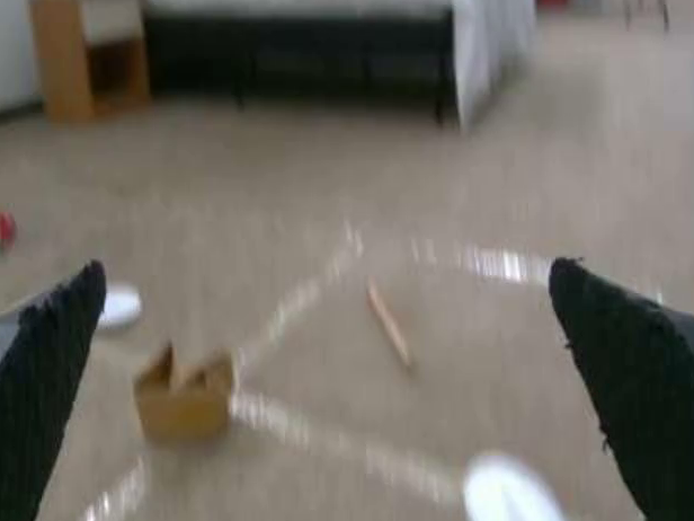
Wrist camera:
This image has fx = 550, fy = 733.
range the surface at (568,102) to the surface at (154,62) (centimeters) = 196
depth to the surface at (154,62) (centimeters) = 274
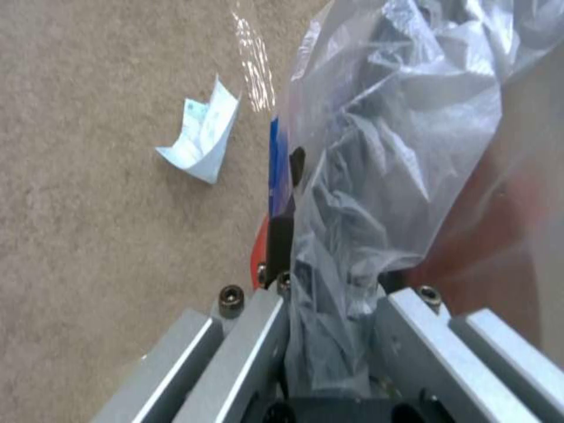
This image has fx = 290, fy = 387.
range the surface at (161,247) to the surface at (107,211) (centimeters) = 7
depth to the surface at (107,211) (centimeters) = 35
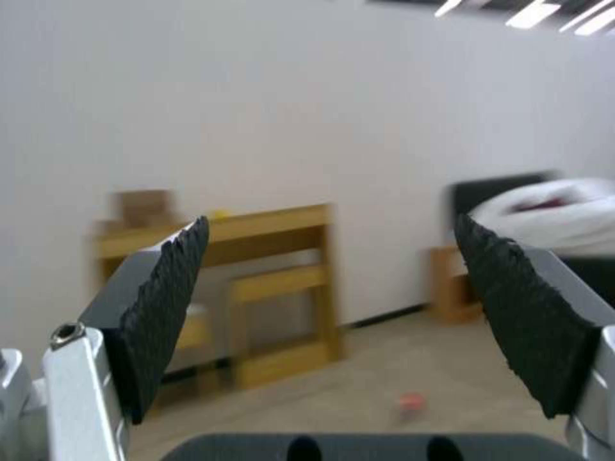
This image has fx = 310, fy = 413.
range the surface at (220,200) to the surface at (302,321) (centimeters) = 92
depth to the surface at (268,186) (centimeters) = 238
